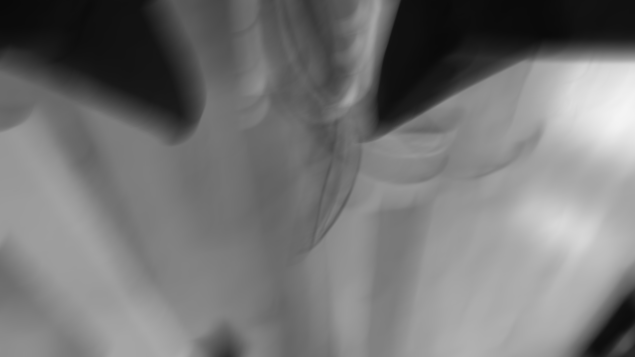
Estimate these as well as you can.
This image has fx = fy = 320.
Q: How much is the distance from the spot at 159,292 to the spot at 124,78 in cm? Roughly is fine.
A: 22
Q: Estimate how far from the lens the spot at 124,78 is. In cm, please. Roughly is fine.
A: 7
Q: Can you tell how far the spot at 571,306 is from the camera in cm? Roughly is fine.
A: 36
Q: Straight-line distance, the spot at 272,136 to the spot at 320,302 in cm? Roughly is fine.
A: 16
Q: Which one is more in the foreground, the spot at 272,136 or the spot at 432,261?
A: spot at 272,136
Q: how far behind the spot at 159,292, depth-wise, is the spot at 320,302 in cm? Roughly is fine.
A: 4
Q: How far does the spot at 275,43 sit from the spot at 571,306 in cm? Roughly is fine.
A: 43
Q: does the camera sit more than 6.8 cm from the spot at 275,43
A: yes
